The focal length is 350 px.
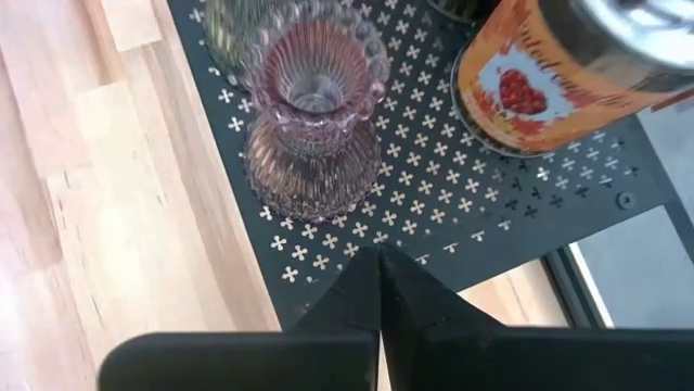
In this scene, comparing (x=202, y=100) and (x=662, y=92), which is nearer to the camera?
(x=662, y=92)

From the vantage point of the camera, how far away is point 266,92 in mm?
94

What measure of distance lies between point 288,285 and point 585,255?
11.85 inches

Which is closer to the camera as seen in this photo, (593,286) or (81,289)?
(81,289)

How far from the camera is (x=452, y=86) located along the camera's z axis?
194mm

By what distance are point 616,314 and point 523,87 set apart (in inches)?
11.72

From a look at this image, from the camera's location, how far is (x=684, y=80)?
0.360 feet

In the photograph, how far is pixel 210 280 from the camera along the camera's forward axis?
300mm

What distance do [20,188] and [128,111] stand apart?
10.9cm

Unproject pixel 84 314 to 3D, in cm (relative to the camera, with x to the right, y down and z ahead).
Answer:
(-21.4, 9.5, 28.7)

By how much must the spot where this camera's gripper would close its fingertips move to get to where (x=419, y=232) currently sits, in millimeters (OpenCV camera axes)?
(28, -1, 72)

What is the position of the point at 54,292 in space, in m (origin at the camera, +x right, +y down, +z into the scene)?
(-0.238, 0.078, 0.287)

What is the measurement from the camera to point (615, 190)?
0.632 feet

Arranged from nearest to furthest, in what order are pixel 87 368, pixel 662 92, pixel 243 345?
pixel 243 345 → pixel 662 92 → pixel 87 368

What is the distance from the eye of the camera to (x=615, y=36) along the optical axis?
0.10 metres

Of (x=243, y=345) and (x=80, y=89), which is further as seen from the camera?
(x=80, y=89)

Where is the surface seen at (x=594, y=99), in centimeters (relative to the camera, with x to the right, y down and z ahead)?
(8.9, -3.5, 12.3)

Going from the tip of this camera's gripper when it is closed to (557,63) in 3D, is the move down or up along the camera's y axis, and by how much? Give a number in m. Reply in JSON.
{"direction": "up", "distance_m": 0.065}

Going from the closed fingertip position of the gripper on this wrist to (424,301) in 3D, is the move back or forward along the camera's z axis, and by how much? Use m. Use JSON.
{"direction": "back", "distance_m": 0.040}

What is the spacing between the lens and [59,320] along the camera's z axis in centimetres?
28.5

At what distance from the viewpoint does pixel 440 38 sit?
198 mm

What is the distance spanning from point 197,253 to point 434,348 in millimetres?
283

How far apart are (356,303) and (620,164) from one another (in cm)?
20.2

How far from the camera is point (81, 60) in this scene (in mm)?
317

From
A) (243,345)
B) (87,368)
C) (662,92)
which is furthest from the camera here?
(87,368)

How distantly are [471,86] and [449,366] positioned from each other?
0.496 ft

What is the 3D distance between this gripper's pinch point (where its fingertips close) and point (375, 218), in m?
0.07
